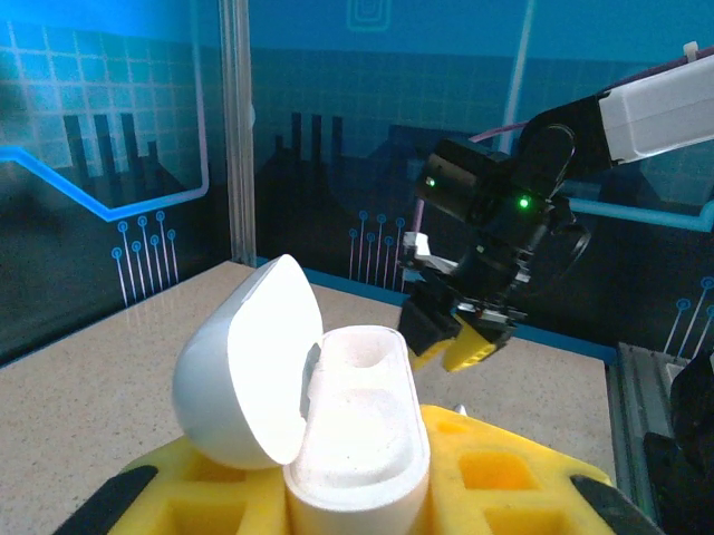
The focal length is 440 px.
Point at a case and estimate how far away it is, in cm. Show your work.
Location: (359, 441)
Edges: (211, 316), (423, 499)
Apparent size = sqrt((423 - 211)^2 + (499 - 316)^2) = 280 px
True size: about 3.8 cm
Depth = focal length * true size / apparent size = 440 * 3.8 / 280 = 6.0 cm
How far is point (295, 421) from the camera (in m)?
0.07
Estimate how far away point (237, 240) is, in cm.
92.4
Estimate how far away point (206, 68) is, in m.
0.77
